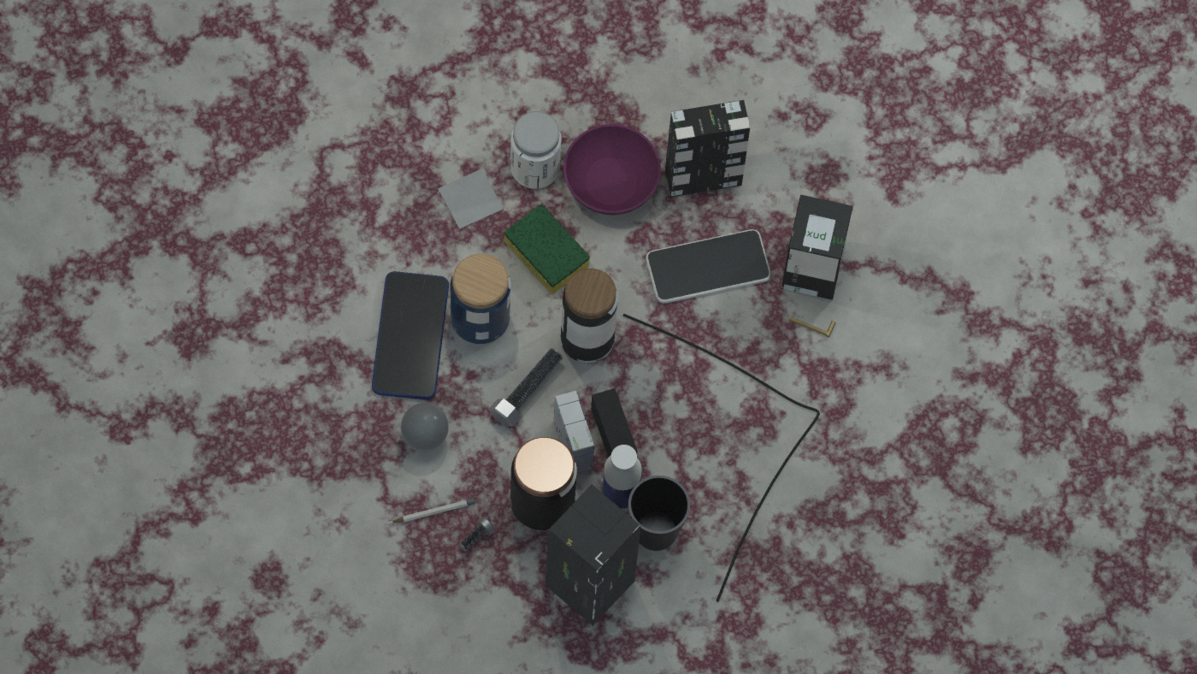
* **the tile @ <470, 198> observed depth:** 5.29m.
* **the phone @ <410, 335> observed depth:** 5.22m.
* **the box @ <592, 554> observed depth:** 4.92m.
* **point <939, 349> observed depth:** 5.24m.
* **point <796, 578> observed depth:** 5.12m.
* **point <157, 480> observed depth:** 5.15m.
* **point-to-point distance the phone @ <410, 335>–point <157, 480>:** 0.35m.
